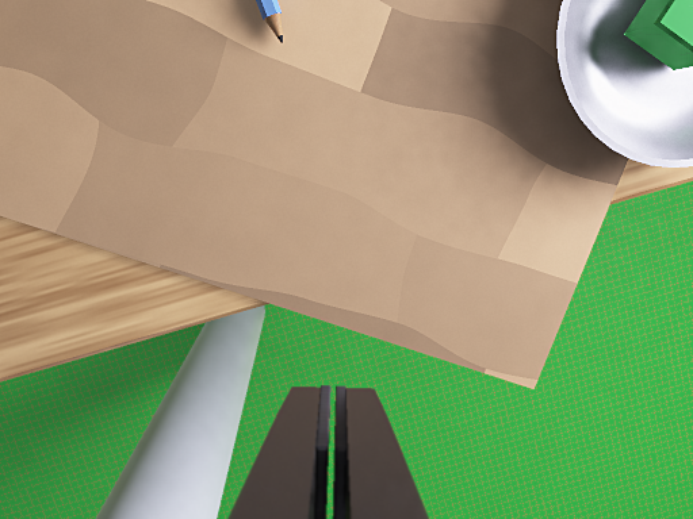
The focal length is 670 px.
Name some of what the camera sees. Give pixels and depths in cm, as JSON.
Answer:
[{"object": "cube", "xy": [665, 31], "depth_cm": 25.3}, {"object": "bowl", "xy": [624, 84], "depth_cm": 28.1}]

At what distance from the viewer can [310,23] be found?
0.273m

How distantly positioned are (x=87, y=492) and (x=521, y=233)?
1208 mm

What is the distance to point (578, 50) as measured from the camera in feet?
0.895

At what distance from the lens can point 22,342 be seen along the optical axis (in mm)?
289

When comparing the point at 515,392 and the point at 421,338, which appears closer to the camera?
the point at 421,338

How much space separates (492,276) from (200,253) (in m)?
0.128

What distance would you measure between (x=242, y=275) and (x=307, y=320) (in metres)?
0.947

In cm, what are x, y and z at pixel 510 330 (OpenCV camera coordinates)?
(7.4, 3.2, 30.0)

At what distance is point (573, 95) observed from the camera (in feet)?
0.867

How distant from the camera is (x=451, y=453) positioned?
1291 mm

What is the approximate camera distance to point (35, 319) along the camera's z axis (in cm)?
28.8

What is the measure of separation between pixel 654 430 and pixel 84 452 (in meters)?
1.098

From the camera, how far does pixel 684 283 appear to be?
1.262 meters

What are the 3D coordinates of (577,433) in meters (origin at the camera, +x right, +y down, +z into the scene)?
(0.451, 0.340, 1.300)

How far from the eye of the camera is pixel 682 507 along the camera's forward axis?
1342mm

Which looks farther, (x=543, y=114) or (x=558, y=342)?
(x=558, y=342)
